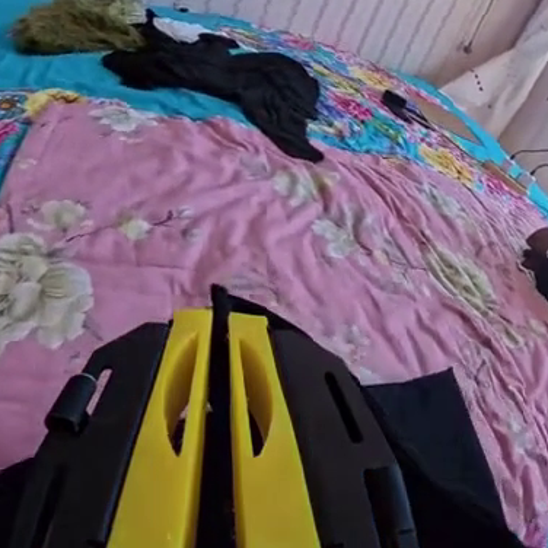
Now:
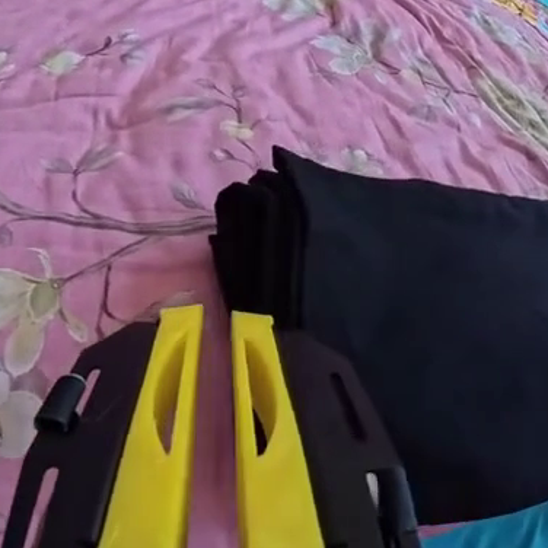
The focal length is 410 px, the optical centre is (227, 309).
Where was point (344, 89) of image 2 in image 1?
[340, 272]
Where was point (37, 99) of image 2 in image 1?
[121, 261]
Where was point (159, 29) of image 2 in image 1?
[206, 208]
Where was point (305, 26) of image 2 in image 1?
[306, 212]
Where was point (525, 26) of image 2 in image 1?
[462, 192]
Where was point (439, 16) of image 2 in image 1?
[399, 195]
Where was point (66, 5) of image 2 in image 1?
[125, 166]
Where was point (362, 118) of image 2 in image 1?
[352, 299]
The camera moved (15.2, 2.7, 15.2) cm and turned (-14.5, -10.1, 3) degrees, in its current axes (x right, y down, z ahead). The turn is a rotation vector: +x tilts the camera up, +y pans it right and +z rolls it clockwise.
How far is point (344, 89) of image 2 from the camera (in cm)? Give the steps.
Same point in image 1: (340, 272)
Lens distortion: too large to triangulate
Depth by eye ≈ 44.0 cm
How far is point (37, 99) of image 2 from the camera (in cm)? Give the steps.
Same point in image 1: (121, 261)
Lens distortion: too large to triangulate
Depth by eye ≈ 38.1 cm
